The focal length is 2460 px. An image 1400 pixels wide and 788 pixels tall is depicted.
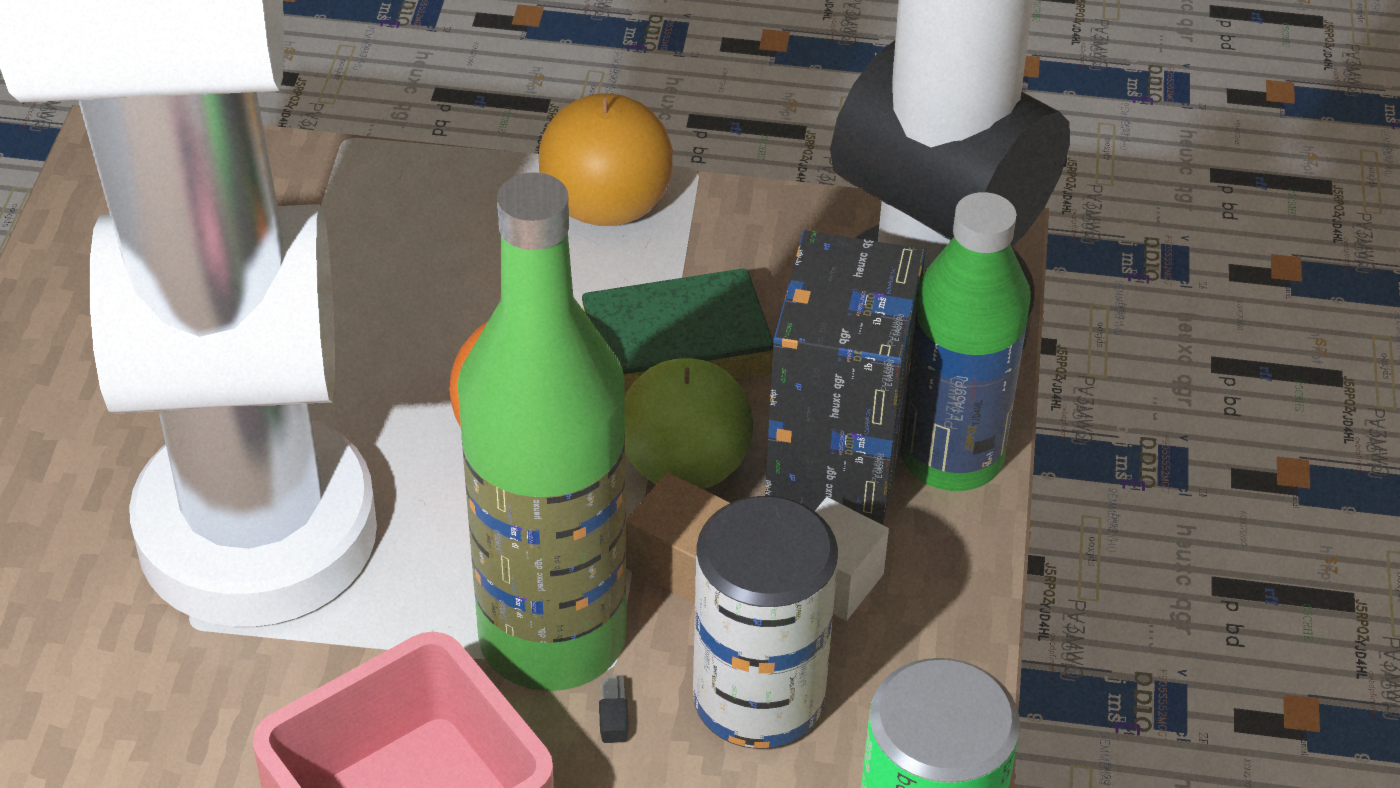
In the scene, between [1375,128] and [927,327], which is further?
[1375,128]

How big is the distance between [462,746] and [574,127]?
39.2 centimetres

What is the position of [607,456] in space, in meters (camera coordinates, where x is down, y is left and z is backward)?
(0.029, 0.042, -1.124)

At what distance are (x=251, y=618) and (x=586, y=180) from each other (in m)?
0.331

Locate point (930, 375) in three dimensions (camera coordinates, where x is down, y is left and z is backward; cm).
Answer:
(-1.0, -11.9, -127.2)

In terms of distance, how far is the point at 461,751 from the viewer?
120.3cm

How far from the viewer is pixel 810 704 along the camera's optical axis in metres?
1.196

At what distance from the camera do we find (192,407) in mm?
1162

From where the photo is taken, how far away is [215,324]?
44.12 inches

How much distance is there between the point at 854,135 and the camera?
1.296 m

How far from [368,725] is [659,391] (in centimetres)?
23.5

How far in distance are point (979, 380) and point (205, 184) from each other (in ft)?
1.394

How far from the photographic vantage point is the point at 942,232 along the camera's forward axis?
1.294 metres

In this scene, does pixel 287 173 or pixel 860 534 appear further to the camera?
pixel 287 173

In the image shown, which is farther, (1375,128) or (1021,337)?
(1375,128)

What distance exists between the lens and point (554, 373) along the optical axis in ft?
3.552

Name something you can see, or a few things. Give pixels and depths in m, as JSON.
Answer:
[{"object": "plug", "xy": [613, 710], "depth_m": 1.211}]

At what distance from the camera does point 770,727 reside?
1193 mm
